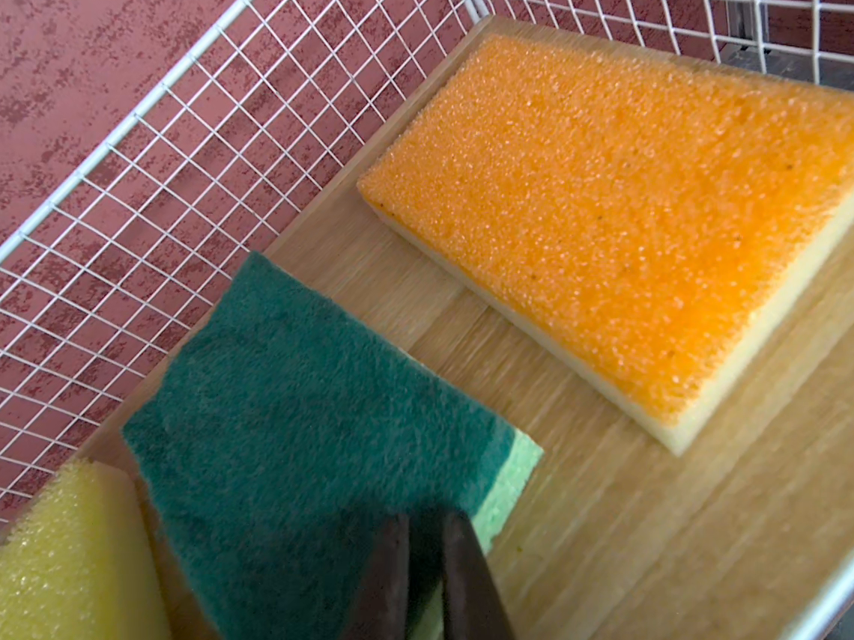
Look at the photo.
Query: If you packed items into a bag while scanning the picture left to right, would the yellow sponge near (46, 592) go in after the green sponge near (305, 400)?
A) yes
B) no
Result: B) no
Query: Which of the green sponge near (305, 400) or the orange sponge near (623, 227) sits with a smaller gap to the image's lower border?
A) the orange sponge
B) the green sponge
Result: B) the green sponge
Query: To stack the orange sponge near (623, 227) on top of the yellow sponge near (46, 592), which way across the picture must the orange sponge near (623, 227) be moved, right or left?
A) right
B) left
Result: B) left
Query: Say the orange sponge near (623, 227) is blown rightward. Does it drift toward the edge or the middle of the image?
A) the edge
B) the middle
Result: A) the edge
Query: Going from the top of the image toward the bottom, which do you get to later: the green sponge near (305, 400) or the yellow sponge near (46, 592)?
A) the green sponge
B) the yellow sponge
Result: B) the yellow sponge
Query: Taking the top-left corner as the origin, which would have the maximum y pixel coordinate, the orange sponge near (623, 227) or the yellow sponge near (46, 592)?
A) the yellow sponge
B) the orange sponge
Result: A) the yellow sponge
